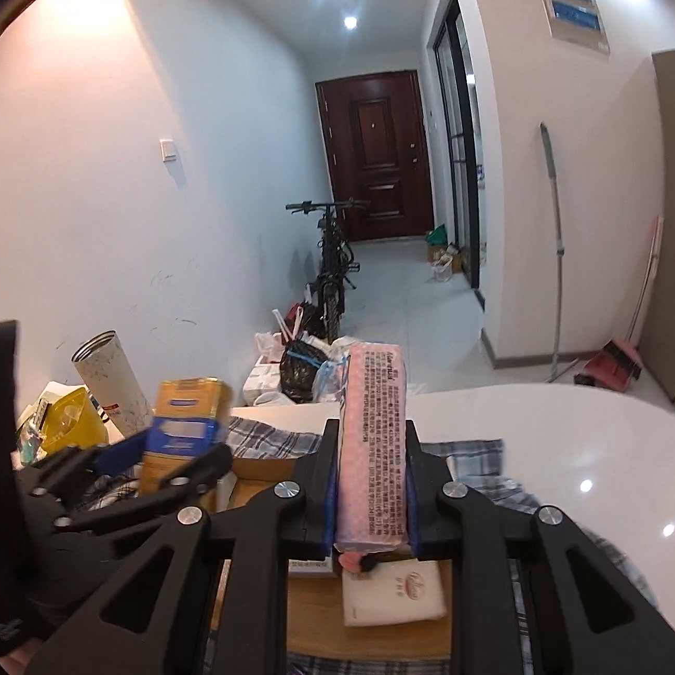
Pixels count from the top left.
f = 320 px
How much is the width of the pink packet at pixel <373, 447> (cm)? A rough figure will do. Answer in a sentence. A gripper closing on the pink packet at pixel <373, 447> needs an opening of about 2 centimeters.
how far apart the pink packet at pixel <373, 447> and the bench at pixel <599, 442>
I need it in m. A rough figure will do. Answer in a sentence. The Euclidean distance from the pink packet at pixel <373, 447> to the bench at pixel <599, 442> measures 0.35 meters.
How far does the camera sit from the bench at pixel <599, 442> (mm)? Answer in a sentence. Along the camera's viewing axis, the bench at pixel <599, 442> is 294 millimeters out.
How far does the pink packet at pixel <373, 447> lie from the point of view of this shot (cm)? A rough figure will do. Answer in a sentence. From where the picture was taken, the pink packet at pixel <373, 447> is about 10 centimeters away.
